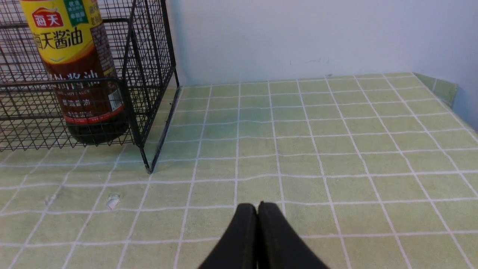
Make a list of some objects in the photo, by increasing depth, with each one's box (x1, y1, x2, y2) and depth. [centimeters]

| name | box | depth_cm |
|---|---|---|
| soy sauce bottle | [20, 0, 129, 144] | 30.8 |
| black wire rack | [0, 0, 180, 173] | 40.1 |

